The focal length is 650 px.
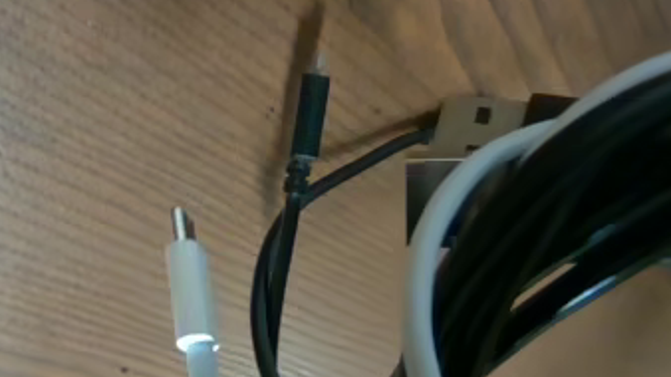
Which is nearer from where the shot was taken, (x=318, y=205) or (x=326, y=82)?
(x=326, y=82)

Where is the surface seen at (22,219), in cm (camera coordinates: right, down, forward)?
(-8.2, 0.8, 15.9)

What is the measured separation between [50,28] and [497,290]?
0.114 metres

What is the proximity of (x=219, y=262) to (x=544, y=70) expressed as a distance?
133 mm

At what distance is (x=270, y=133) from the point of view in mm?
190

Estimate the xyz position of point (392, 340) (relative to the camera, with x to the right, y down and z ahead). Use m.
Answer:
(0.023, 0.066, 0.284)

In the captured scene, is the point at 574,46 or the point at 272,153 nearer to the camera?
the point at 272,153

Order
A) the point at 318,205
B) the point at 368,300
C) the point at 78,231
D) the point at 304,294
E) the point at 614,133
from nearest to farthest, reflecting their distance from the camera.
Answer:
the point at 614,133 < the point at 78,231 < the point at 318,205 < the point at 304,294 < the point at 368,300

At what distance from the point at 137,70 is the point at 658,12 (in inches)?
7.84

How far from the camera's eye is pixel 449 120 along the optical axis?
223mm

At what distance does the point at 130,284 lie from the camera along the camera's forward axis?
0.625 feet

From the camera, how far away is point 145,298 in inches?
7.75

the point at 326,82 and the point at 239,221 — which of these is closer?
the point at 326,82

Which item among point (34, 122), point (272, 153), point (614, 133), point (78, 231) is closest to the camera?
point (614, 133)

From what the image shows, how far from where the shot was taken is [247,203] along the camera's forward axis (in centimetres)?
19.9

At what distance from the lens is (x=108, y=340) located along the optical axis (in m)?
0.197

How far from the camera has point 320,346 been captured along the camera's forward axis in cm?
25.8

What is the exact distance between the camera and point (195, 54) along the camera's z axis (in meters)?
0.163

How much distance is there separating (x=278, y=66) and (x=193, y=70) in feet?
0.083

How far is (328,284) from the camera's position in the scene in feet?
0.791

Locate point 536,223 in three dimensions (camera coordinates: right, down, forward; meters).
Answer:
(0.022, 0.004, 0.076)

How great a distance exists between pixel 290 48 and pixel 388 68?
0.036m
